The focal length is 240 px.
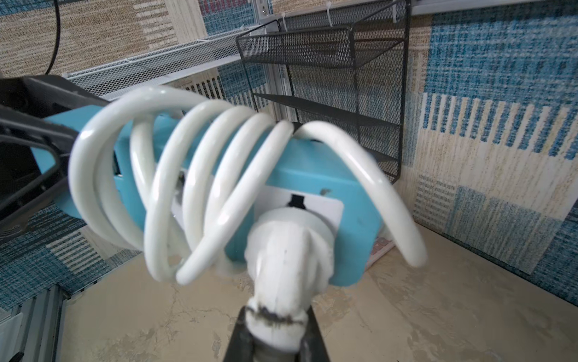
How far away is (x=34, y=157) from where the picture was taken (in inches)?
4.83

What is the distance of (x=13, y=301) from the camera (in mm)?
518

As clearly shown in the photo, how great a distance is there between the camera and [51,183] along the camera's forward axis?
0.117m

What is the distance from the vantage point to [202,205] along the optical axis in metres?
0.085

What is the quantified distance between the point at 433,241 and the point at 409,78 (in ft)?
0.962

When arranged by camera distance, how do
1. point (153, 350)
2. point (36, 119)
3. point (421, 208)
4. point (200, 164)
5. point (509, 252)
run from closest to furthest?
point (200, 164)
point (36, 119)
point (153, 350)
point (509, 252)
point (421, 208)

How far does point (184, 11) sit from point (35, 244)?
0.610m

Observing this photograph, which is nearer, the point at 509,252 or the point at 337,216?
the point at 337,216

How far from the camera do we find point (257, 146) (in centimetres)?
9.2

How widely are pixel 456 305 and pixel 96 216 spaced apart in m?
0.486

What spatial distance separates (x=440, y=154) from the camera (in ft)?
1.502

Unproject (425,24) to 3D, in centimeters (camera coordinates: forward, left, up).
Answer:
(38.7, -20.7, 22.3)

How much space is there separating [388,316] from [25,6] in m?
0.788

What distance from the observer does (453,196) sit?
0.470 metres

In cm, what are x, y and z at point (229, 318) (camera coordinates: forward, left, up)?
(42.8, 11.1, -23.6)

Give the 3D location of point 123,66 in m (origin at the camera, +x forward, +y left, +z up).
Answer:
(0.475, 0.344, 0.220)

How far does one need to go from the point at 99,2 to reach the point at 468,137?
712 millimetres

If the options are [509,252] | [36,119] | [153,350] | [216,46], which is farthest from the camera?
[216,46]

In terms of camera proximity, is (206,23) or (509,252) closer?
(509,252)

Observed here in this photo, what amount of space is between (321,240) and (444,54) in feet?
1.405

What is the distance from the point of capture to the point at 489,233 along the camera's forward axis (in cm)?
44.6

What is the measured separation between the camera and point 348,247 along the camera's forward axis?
0.095 meters
